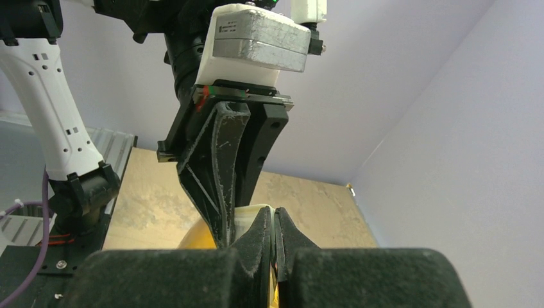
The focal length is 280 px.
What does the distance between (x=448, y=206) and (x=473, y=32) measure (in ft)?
1.536

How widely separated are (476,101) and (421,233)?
1.199 ft

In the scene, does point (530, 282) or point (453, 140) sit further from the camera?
point (453, 140)

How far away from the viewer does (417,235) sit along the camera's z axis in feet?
2.487

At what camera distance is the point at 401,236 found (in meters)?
0.804

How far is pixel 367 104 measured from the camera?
2.763 feet

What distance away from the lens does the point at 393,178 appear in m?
0.873

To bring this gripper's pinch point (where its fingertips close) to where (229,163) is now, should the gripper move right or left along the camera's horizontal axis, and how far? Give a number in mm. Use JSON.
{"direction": "left", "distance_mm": 32}

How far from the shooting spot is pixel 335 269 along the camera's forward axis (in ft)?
0.106

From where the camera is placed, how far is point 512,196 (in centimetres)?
58.2

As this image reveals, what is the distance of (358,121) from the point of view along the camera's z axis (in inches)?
34.44

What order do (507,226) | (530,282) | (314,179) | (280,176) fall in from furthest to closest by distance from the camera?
(314,179) > (280,176) > (507,226) > (530,282)

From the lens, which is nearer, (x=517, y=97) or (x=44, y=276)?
(x=44, y=276)

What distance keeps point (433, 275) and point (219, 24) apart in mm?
160

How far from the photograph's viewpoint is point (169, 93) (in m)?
0.696

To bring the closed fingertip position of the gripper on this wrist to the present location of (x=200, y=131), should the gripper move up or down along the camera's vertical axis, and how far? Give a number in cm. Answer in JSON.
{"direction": "up", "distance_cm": 4.4}

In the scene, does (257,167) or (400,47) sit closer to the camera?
(257,167)

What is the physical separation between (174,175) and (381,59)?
63.0 cm

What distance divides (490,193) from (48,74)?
852mm

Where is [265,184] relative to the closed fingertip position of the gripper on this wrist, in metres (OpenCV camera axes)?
(-0.034, 0.054, 0.689)

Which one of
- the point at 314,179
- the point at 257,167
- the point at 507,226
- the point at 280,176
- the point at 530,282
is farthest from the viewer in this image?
the point at 314,179

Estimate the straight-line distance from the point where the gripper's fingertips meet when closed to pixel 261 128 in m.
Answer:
0.068

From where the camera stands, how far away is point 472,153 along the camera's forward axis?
67.2 centimetres

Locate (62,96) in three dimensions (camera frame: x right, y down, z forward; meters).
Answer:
(-0.306, -0.087, 0.391)

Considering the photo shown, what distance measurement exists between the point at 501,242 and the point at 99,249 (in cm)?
79.9

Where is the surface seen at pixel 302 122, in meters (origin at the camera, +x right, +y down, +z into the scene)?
(0.075, -0.105, 0.838)

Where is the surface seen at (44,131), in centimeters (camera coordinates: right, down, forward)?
(-32.9, -3.7, 38.9)
